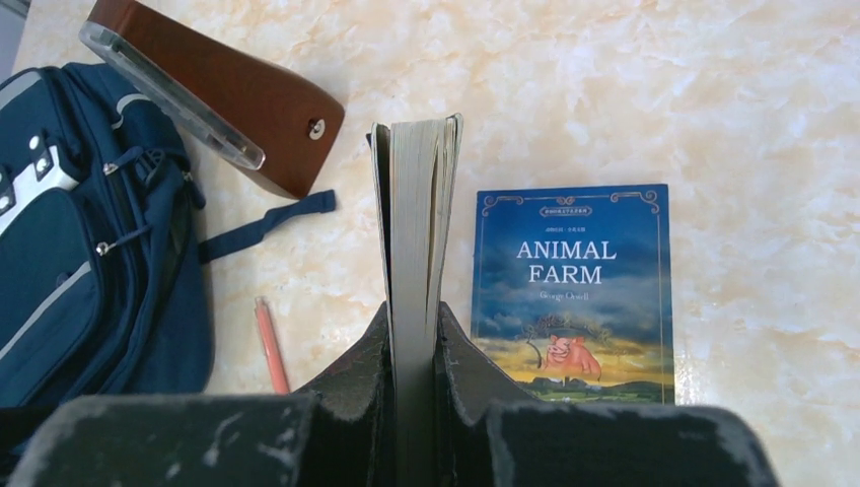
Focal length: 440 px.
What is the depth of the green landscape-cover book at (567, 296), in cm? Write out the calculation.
Physical size ≈ 14.6 cm
Opposite edges: (473, 300), (670, 293)
Apparent size = √((670 − 473)² + (300 − 293)²) = 197 px
Distance = focal length × physical size ÷ apparent size = 440 × 14.6 ÷ 197 = 32.6 cm
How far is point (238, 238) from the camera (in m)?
0.452
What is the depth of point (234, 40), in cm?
51.6
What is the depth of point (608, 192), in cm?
33.8
